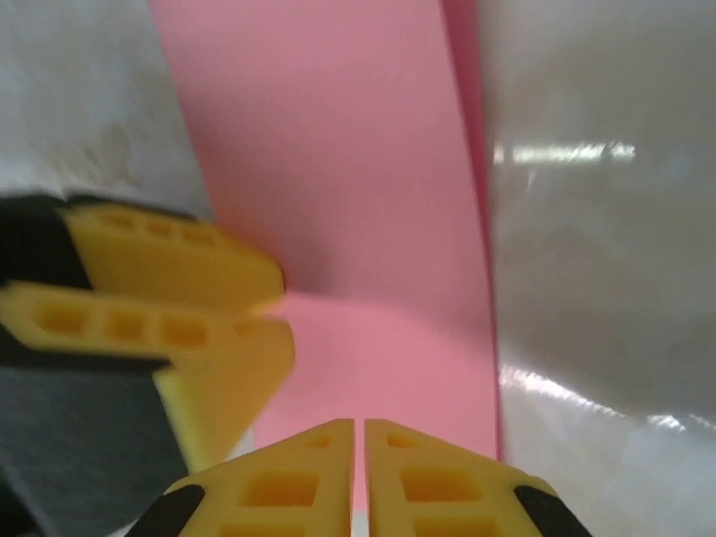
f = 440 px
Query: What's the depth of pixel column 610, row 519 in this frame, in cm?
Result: 10.4 centimetres
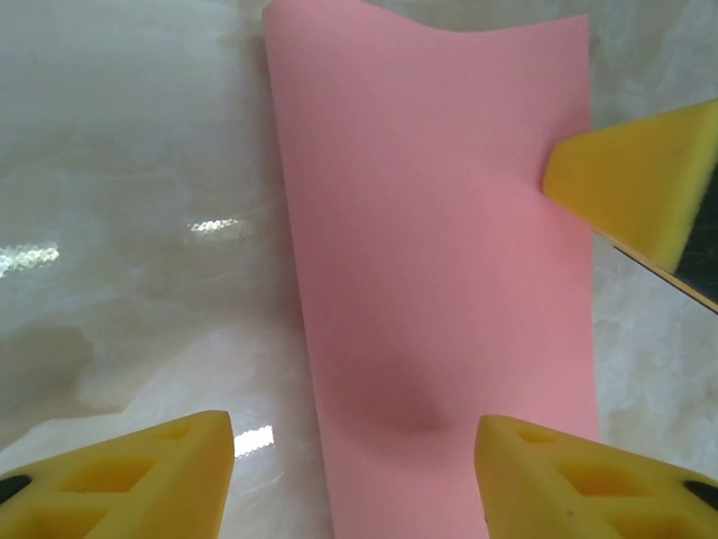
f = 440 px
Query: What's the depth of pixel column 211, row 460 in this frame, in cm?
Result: 8.1 centimetres
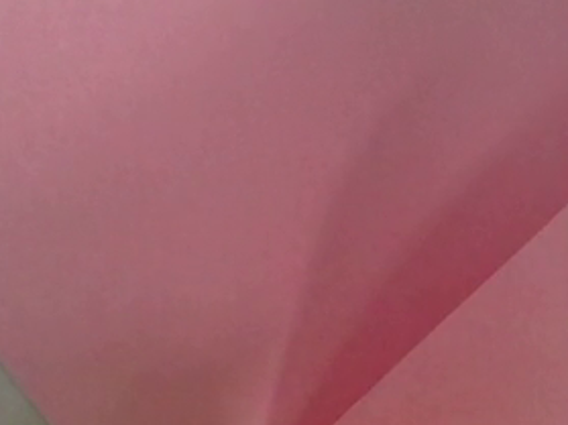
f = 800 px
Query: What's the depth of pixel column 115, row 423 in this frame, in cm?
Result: 9.2 centimetres
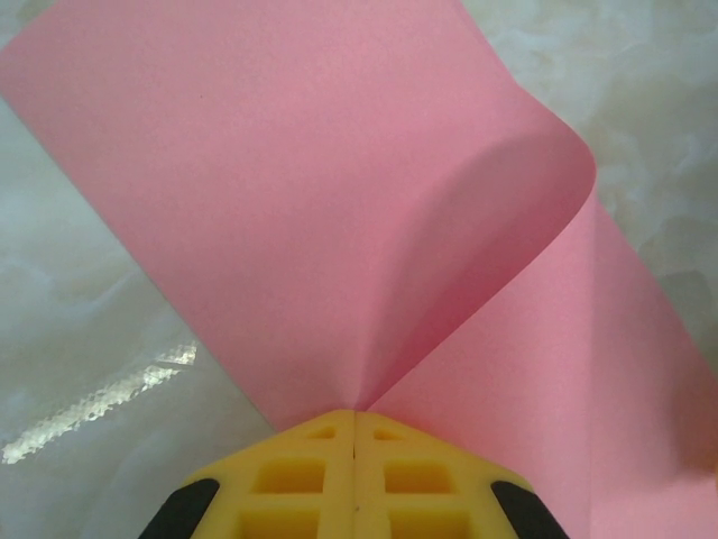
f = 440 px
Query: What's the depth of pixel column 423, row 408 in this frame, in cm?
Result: 9.5 centimetres
